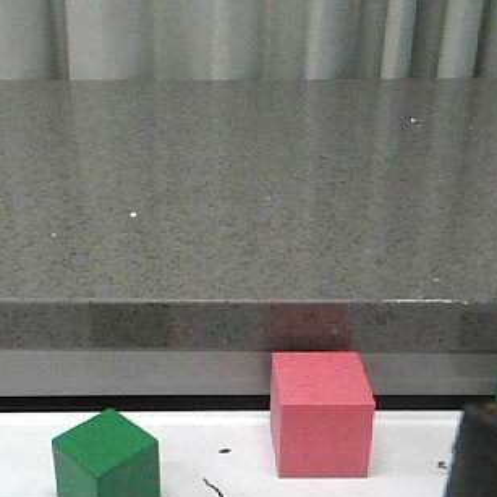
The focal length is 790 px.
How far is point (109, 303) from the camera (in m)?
0.551
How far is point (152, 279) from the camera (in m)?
0.578
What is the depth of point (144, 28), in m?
1.103
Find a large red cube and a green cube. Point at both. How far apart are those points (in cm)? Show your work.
Large red cube: at (321, 395), depth ≈ 50.7 cm
Green cube: at (106, 458), depth ≈ 47.2 cm
Offset across the image ≈ 13.8 cm
Depth offset = 50.7 - 47.2 = 3.5 cm
Total distance = √(offset across the image² + depth offset²) = √(13.8² + 3.5²) = 14.2 cm
